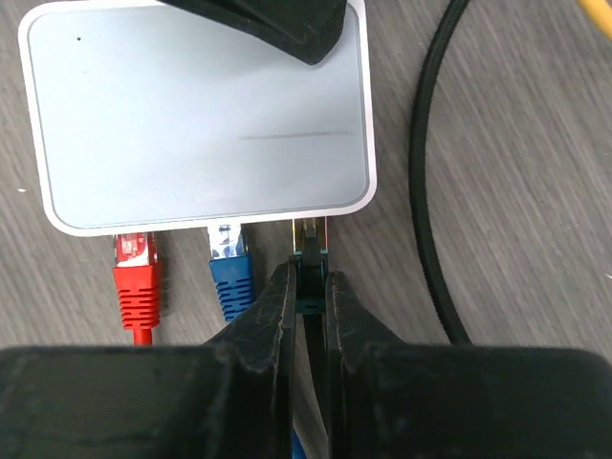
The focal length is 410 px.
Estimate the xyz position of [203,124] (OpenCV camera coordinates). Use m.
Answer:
(-0.030, -0.031, 0.124)

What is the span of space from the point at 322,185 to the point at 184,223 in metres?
0.04

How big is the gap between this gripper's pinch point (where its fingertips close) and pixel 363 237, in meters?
0.02

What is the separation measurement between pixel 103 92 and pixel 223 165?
0.132 feet

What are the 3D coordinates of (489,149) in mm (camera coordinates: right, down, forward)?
(70, -30, 154)

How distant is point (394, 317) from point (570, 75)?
0.12 metres

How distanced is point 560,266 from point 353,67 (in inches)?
4.25

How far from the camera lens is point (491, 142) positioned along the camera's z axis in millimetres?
154

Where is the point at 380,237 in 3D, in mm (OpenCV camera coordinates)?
(28, 3, 154)

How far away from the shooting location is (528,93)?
15.5 cm

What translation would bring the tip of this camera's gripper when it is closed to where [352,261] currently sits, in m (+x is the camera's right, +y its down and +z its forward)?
(0.015, -0.005, 0.004)

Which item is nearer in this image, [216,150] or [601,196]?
[216,150]

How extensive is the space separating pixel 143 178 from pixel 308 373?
3.47 inches

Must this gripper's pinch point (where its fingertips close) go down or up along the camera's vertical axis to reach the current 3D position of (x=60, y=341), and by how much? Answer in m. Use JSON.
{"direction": "down", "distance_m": 0.024}

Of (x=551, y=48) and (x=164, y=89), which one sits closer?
(x=164, y=89)

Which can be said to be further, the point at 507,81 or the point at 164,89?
the point at 507,81

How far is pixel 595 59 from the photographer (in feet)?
0.51

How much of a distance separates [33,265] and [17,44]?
0.08 metres

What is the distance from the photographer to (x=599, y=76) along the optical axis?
15.5 centimetres

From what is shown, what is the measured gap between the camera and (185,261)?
0.15 meters

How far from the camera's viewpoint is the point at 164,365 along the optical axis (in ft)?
0.11

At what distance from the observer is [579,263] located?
15.3 centimetres

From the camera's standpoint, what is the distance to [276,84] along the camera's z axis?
0.406ft

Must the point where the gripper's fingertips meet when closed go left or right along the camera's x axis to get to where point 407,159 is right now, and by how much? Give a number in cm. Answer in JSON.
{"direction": "right", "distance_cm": 3.6}

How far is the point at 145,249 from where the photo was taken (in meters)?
0.14
